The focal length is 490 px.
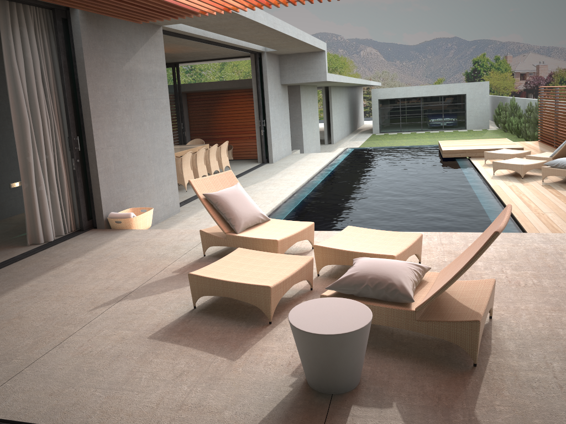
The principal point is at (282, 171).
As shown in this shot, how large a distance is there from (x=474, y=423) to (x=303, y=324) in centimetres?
95

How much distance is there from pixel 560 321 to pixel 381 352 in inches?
50.8

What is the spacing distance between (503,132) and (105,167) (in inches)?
941

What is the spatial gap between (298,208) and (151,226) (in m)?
2.48

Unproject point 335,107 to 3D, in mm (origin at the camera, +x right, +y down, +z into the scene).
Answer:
(2834, -3393, 26224)

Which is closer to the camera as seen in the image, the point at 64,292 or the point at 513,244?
the point at 64,292

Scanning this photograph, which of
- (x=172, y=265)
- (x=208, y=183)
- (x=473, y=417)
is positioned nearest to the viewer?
(x=473, y=417)

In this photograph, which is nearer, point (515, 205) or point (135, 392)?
point (135, 392)

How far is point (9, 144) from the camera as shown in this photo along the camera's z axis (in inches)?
309

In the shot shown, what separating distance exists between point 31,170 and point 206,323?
358cm

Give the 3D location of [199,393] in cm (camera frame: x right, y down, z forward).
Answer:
(-47, 126, 276)

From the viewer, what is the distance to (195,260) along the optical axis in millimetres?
5097

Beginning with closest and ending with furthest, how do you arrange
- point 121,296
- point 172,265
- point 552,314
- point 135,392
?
point 135,392 → point 552,314 → point 121,296 → point 172,265

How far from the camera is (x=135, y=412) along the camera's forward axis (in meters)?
2.63

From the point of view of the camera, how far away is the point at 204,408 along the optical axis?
2.62m

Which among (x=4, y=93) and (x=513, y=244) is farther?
(x=4, y=93)

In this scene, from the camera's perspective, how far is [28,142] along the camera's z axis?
19.4 ft

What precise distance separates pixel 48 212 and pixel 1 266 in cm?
100

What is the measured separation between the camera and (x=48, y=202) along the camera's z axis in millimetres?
6186

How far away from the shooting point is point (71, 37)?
6.38 m

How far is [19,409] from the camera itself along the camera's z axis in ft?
8.94

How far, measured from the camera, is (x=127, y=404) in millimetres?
2700

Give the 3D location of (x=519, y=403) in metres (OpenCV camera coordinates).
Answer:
(1.21, 1.19, 2.49)
